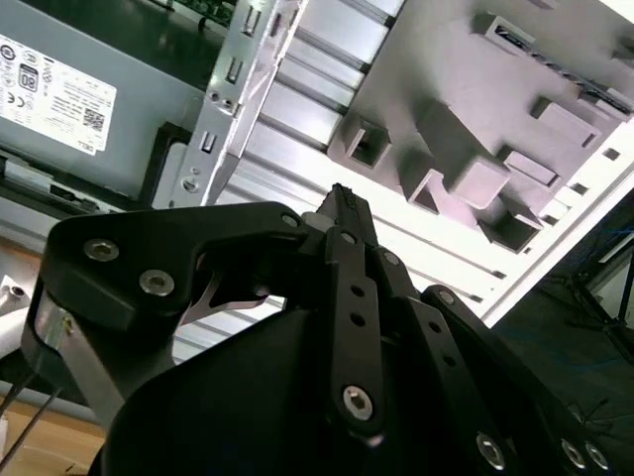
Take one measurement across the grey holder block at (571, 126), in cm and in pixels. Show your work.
True size ~ 6.3 cm
Opposite edges: (535, 104), (596, 141)
Size in the image = sqrt((596 - 535)**2 + (141 - 104)**2) = 71 px
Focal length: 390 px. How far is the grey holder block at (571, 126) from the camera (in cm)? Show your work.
Distance = focal length * true size / size in the image = 390 * 6.3 / 71 = 34.6 cm
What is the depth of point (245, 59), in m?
0.174
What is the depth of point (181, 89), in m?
0.196
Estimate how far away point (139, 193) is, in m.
0.227
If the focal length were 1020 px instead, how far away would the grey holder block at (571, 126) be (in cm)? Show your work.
Distance = focal length * true size / size in the image = 1020 * 6.3 / 71 = 90.5 cm
